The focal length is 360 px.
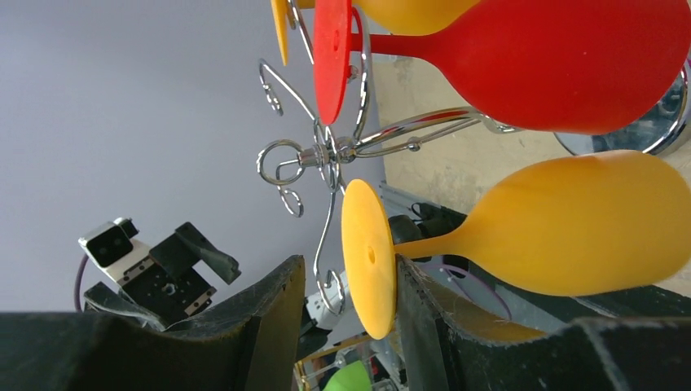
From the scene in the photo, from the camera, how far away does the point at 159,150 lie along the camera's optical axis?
2.422ft

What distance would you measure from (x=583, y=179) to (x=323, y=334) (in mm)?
590

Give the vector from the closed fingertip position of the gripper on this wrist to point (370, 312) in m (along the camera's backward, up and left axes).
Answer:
(-0.016, -0.026, -0.010)

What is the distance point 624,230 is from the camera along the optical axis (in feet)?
0.52

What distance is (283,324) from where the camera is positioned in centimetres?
9.3

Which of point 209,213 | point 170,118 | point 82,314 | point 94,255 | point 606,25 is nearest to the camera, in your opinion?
point 82,314

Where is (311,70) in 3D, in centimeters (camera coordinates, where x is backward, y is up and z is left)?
(-81.0, 29.8, 9.3)

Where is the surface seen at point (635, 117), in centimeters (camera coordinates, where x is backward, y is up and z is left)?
(-18.2, 4.3, -14.7)

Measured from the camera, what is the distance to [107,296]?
376mm

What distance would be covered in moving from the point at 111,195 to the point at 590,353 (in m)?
0.87

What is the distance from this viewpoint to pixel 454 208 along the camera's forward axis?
2.204 ft

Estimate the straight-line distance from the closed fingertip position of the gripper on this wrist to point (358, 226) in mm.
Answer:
27

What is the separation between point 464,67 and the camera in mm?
166

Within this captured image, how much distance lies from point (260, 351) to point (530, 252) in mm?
137

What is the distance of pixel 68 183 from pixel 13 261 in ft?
0.61

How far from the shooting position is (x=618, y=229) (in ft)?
0.52

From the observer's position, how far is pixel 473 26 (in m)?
0.16

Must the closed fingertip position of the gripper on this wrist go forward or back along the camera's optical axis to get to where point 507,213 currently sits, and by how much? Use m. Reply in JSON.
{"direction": "forward", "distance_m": 0.021}

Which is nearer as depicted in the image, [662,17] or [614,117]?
[662,17]

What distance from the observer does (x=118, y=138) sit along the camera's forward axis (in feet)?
2.32

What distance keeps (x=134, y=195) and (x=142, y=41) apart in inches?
12.10

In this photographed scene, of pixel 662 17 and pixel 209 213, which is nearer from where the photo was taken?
pixel 662 17

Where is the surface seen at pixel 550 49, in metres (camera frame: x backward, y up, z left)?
(-0.155, 0.067, -0.087)

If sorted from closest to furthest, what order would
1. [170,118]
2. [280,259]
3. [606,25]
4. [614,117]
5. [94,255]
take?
[606,25]
[614,117]
[94,255]
[170,118]
[280,259]

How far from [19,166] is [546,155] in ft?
2.96

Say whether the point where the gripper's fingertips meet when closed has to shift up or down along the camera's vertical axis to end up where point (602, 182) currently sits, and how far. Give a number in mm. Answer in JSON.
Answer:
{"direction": "up", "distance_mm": 35}

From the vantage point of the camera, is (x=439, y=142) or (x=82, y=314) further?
(x=439, y=142)
